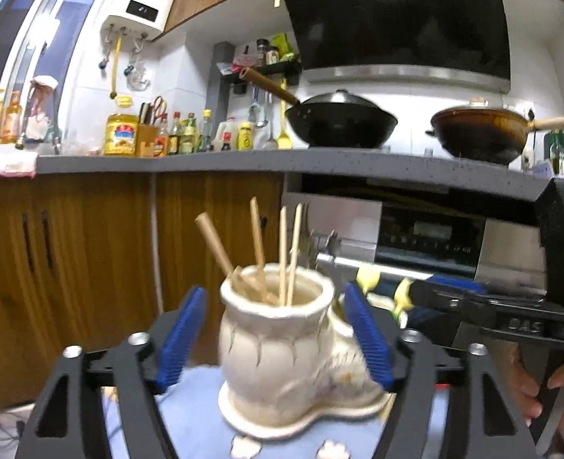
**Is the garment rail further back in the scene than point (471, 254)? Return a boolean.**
not in frame

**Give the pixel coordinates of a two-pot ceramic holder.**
(276, 346)

